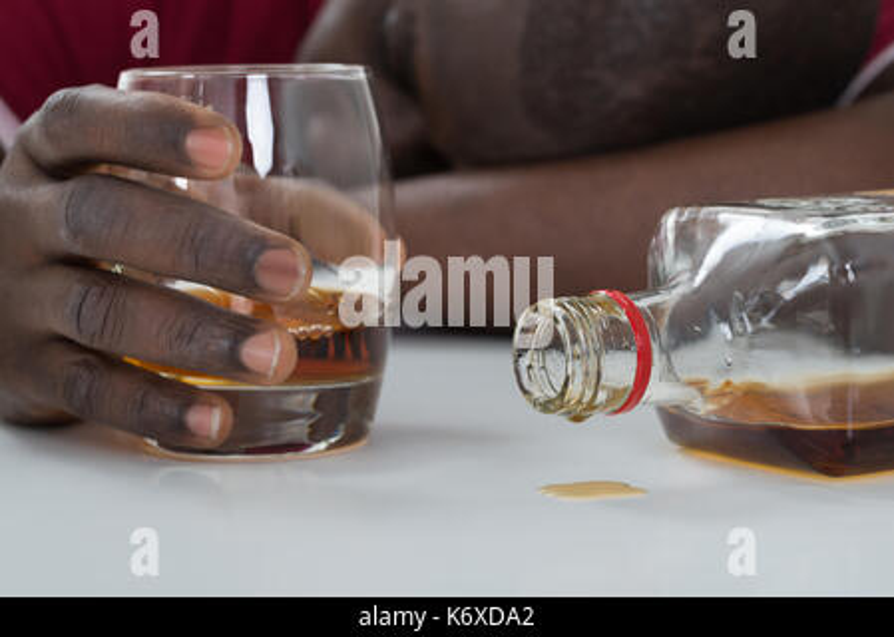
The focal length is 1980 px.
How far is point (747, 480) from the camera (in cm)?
54.7
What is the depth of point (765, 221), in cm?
54.2
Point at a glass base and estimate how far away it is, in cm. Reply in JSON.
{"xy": [289, 421], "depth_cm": 56.5}
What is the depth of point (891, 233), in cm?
53.3
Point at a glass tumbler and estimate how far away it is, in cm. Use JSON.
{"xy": [311, 208], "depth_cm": 55.0}
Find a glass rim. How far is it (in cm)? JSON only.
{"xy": [249, 70], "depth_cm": 55.7}
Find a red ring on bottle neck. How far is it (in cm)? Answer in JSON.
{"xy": [640, 345], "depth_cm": 53.4}
